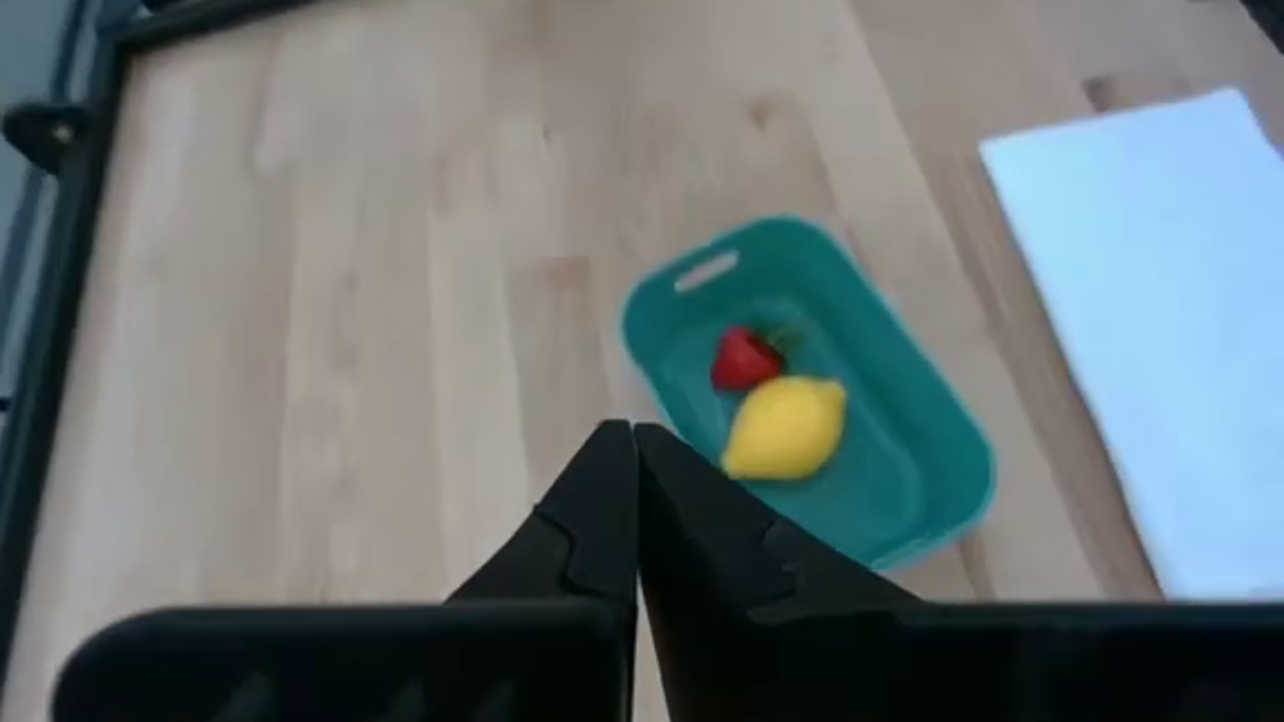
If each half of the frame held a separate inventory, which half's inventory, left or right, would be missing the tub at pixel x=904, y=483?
left
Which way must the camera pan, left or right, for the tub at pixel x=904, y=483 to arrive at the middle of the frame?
right
